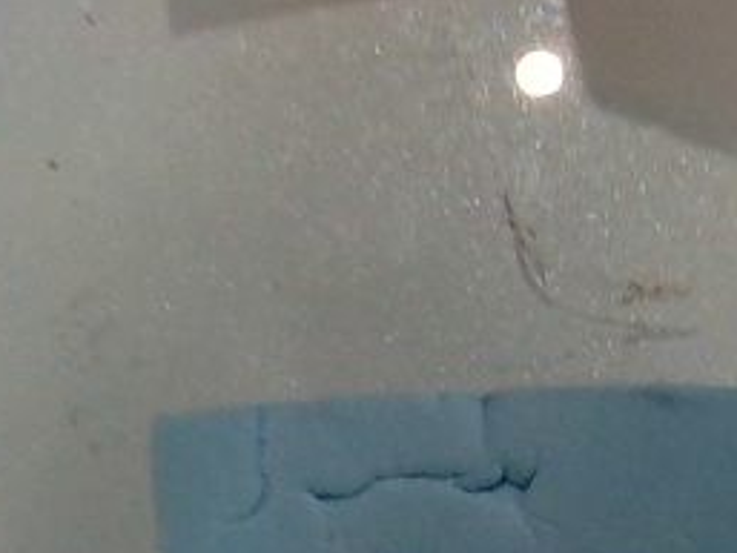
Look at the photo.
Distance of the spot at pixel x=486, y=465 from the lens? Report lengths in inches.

4 in.

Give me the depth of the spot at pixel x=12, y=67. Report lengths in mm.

The camera is 214 mm from the spot at pixel x=12, y=67.

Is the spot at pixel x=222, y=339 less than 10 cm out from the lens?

No.

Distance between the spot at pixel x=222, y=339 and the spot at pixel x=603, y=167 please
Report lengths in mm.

My estimate is 67 mm.

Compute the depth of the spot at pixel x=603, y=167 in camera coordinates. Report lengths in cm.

It's 18 cm away.

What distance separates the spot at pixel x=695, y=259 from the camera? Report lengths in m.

The spot at pixel x=695, y=259 sits about 0.17 m away.

